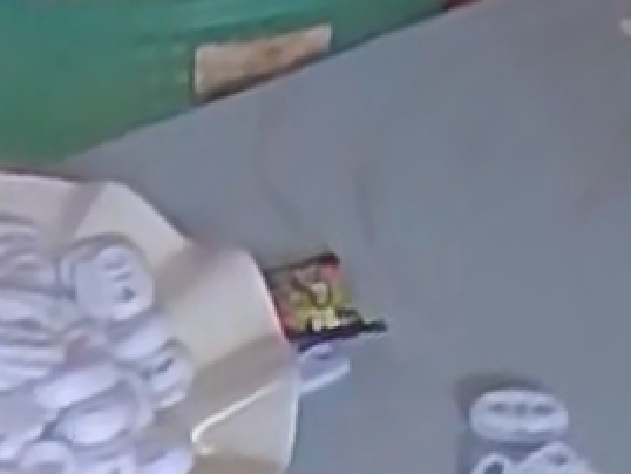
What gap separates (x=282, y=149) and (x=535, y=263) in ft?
0.274

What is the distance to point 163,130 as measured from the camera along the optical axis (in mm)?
553

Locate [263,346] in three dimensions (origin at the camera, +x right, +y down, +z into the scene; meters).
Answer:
(-0.012, 0.025, 0.428)

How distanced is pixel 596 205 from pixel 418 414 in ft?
0.383

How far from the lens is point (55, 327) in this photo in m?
0.423

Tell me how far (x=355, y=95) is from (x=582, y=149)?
70mm

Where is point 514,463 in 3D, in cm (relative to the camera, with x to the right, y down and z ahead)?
(4.4, 5.0, 41.5)

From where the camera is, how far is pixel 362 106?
0.556 m

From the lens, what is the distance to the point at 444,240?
0.516 metres

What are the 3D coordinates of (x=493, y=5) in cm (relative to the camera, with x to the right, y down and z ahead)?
(5.6, -7.4, 59.5)

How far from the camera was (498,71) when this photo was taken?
570mm

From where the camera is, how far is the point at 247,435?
0.409 metres

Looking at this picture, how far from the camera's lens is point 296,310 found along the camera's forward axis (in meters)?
0.447

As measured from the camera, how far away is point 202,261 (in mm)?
454

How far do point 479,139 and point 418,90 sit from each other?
2.6 cm

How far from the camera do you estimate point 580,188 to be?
532mm

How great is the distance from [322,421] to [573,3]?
220 mm
